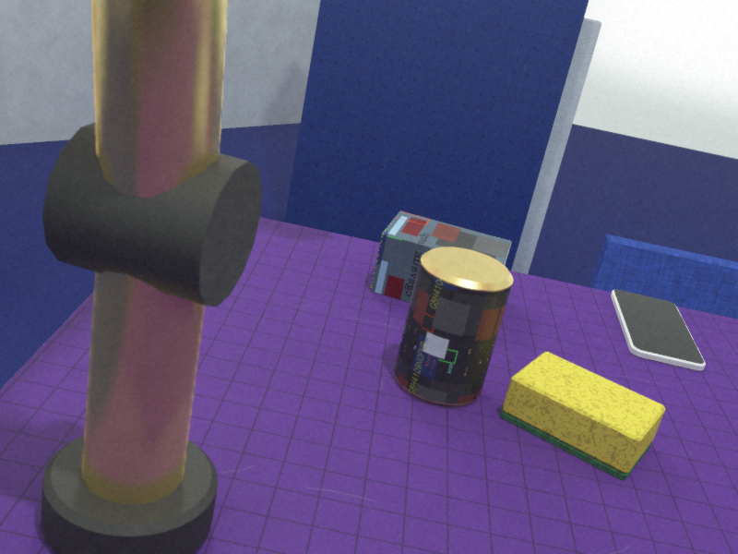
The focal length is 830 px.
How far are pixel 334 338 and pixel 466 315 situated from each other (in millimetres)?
149

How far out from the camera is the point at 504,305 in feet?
2.110

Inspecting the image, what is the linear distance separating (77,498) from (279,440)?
0.545 feet

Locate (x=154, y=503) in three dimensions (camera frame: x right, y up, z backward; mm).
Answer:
(-116, -122, -450)

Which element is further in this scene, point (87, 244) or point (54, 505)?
point (54, 505)

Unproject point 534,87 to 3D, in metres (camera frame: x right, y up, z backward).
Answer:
(0.446, 0.510, -2.244)

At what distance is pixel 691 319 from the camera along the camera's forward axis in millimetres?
935

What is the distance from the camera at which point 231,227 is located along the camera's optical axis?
1.300 feet

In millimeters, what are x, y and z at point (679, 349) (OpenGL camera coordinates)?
(310, -72, -833)

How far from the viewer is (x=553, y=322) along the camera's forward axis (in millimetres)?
852

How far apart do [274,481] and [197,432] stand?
69 millimetres

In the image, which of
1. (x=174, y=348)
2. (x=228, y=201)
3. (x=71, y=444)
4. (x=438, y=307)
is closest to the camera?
(x=228, y=201)

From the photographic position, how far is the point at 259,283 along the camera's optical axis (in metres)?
0.802

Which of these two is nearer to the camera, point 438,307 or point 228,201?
point 228,201

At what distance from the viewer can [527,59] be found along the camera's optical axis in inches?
87.30

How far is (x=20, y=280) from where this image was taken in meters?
1.980

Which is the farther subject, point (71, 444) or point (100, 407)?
point (71, 444)

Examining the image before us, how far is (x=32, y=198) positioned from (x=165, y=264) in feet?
7.417

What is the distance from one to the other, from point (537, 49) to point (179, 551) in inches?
78.11

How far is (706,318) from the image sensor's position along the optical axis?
0.946 m

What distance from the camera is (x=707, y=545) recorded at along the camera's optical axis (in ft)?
1.862

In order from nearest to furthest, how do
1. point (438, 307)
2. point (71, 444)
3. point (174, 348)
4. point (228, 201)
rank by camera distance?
1. point (228, 201)
2. point (174, 348)
3. point (71, 444)
4. point (438, 307)

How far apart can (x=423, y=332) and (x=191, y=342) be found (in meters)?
0.259
